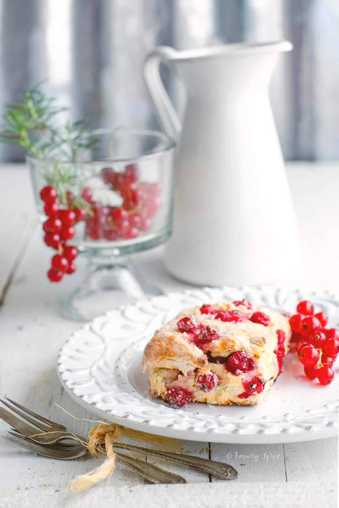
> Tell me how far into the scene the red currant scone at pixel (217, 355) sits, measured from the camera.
approx. 56.7 centimetres
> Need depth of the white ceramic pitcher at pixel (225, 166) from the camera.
approx. 71.5 centimetres
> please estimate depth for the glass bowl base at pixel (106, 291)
approx. 74.9 centimetres
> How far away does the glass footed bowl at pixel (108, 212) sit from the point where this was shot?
approx. 69.5 centimetres
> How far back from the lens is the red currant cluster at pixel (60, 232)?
approx. 68.4 centimetres
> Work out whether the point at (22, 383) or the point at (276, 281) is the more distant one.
the point at (276, 281)
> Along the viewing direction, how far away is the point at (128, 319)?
approx. 65.4 centimetres
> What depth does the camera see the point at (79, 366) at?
approx. 58.7 centimetres
